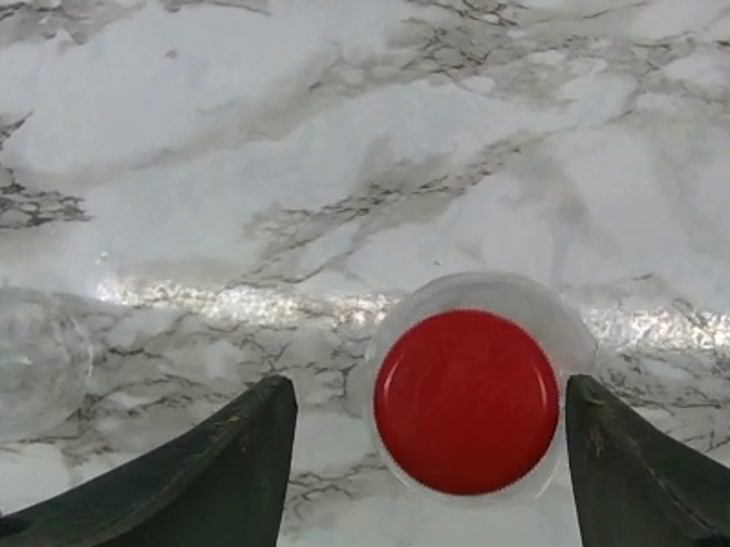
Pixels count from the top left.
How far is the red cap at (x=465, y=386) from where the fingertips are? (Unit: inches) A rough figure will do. 1
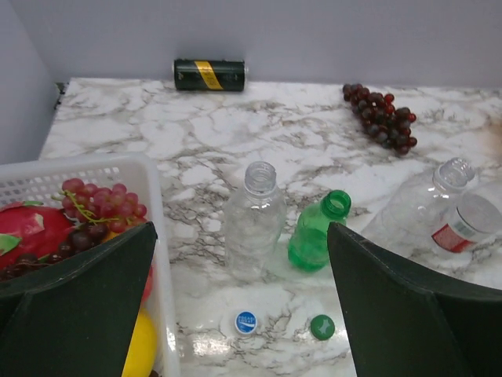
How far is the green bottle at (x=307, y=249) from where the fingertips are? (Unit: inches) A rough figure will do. 9
